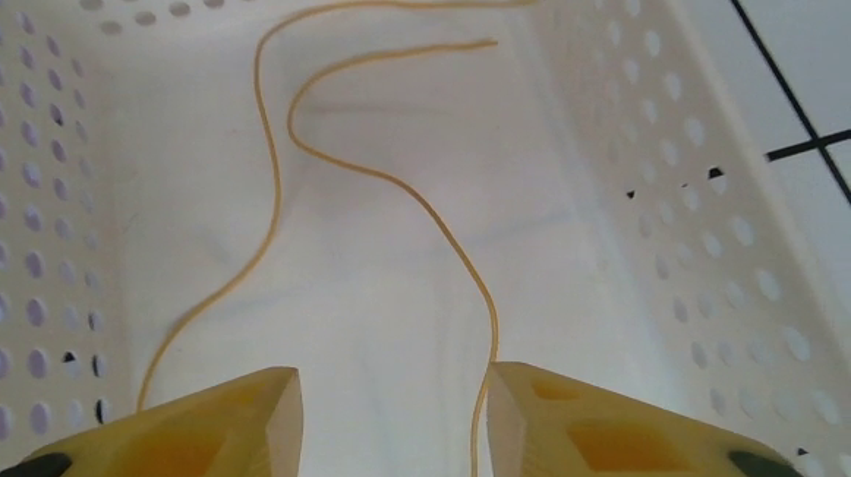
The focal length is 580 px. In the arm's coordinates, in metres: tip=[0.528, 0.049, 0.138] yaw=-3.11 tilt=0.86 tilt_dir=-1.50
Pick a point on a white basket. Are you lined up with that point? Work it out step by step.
White basket: at (589, 161)
Where the gripper would land if it went straight down: (410, 409)
Gap right in the picture ≈ 0.074 m
Gap up in the picture ≈ 0.090 m
Picture right, in the arm's axes = (cos(yaw), sin(yaw)) = (cos(-3.11), sin(-3.11)) = (-1.000, -0.032)
Picture up, in the arm's axes = (-sin(yaw), cos(yaw)) = (0.032, -1.000)
Move = gap right * picture right + gap up * picture up = 0.074 * (-1.000, -0.032) + 0.090 * (0.032, -1.000) = (-0.071, -0.092) m
Target = tip + move = (0.528, 0.049) + (-0.071, -0.092) = (0.457, -0.043) m
Length of the move = sqrt((-0.071)^2 + (-0.092)^2) = 0.116 m
Lined up (within 0.02 m)? 0.116 >= 0.02, so no
